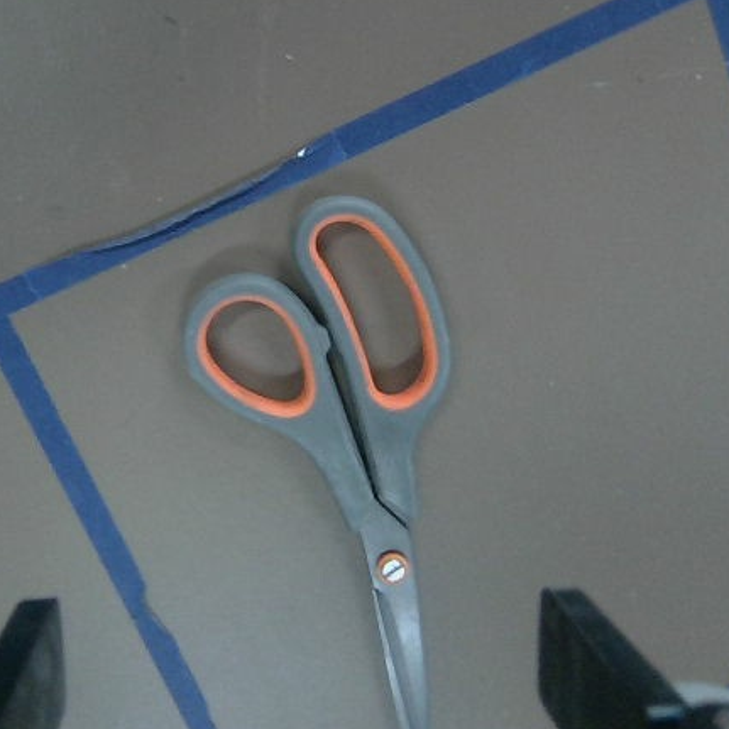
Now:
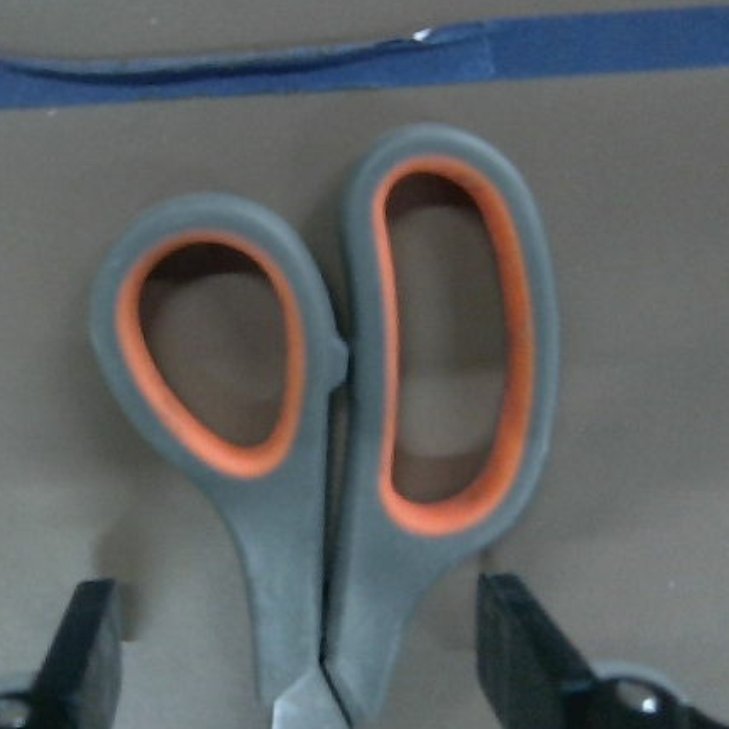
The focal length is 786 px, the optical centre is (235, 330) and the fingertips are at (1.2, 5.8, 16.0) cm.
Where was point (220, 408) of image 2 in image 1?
[271, 384]
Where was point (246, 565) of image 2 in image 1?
[316, 462]
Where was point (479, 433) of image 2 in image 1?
[413, 344]
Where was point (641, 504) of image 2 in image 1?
[515, 348]
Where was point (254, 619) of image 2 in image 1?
[331, 489]
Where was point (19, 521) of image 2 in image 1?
[185, 487]
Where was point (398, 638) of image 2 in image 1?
[411, 468]
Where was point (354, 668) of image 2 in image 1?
[394, 494]
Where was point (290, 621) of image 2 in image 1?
[351, 481]
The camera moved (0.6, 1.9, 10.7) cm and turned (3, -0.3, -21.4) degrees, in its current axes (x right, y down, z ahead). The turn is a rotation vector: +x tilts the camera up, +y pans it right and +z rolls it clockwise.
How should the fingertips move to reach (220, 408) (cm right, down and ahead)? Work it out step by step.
Match in image 1: (271, 384)
Lens distortion: small, but the point shifts too little to triangulate reliably
Depth by eye ≈ 14.4 cm
Right of the camera = (x − centre x) × depth ÷ focal length = (220 − 235) × 14.4 ÷ 786 = -0.3 cm
Down from the camera = (y − centre y) × depth ÷ focal length = (408 − 330) × 14.4 ÷ 786 = 1.4 cm
Offset = (right, down, depth) − fingertips = (-0.3, 1.4, 14.4) − (1.2, 5.8, 16.0) = (-1.5, -4.4, -1.6) cm
Between the fingers? no
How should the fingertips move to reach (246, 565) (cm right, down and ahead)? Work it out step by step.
Match in image 1: (316, 462)
Lens distortion: small
Corrected for the turn = (316, 462) rotated by (-3, 0.3, 21.4) degrees = (259, 525)
Parallax in y = 525 − 565 = -40 px
Pixels from centre = 525 − 330 = 195 px
Depth = (focal length × move down − pixels from centre × move ahead) ÷ parallax = (786 × 1.9 − 195 × 10.7) ÷ (-40) = (1493.4 − 2086.5) ÷ (-40) = -593.1 ÷ (-40) = 14.8 cm
Right of the camera = (x − centre x) × depth ÷ focal length = (246 − 235) × 14.8 ÷ 786 = 0.2 cm
Down from the camera = (y − centre y) × depth ÷ focal length = (565 − 330) × 14.8 ÷ 786 = 4.4 cm
Offset = (right, down, depth) − fingertips = (0.2, 4.4, 14.8) − (1.2, 5.8, 16.0) = (-1.0, -1.4, -1.2) cm
Between the fingers? maybe
